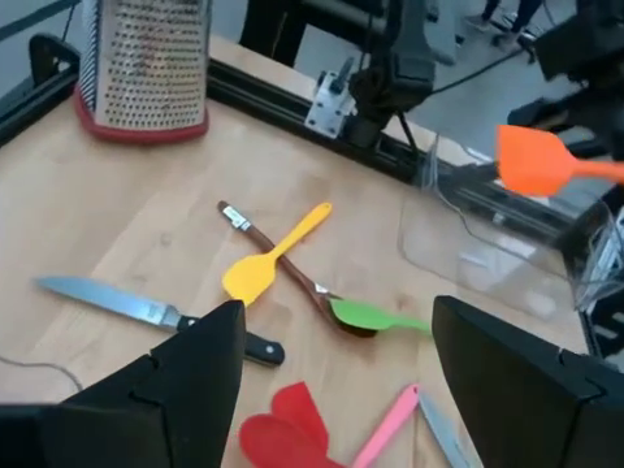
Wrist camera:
Input: Going sideways from the right border of the picture to the orange spatula at (537,163), would the path cross the green plastic spoon at (359,313)'s horizontal position?
Output: no
Input: In a vertically flipped version of this photo, is the orange spatula at (537,163) on the left or right?
Output: right
Input: If this image were mirrored left-to-right, would the yellow plastic spatula at (248,277) then be to the right or left of the green plastic spoon at (359,313)?
Output: right
Input: Trimming one side off the image so that the black-handled steel knife at (78,287) stays in, which side goes, the left or right?
Output: right
